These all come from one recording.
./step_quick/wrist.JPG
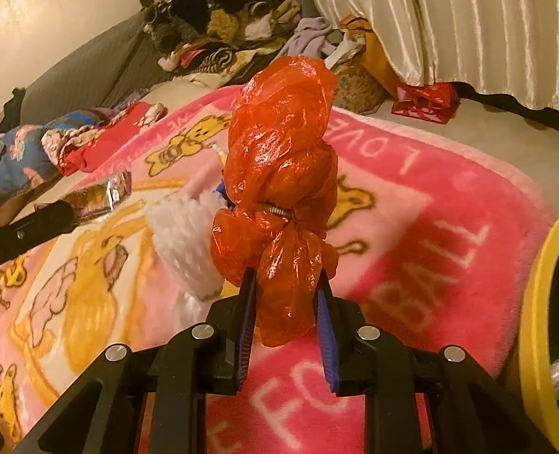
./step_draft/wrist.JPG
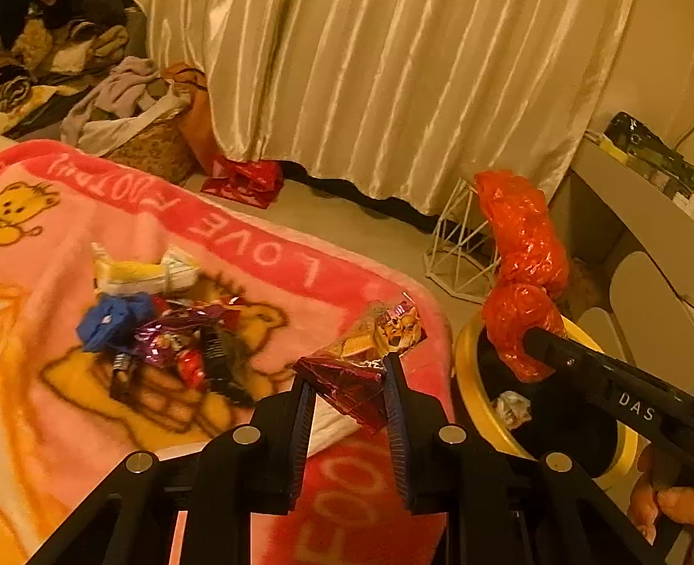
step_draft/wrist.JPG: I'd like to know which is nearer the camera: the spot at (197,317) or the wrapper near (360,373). the wrapper near (360,373)
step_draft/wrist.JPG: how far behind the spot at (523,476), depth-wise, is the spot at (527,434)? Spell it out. fifteen inches
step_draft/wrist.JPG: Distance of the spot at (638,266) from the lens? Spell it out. twenty-six inches
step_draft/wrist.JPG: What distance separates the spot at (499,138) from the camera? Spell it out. forty-nine inches
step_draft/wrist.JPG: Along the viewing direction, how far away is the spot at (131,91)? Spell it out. forty inches
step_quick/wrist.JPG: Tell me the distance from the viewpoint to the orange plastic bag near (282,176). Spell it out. four inches
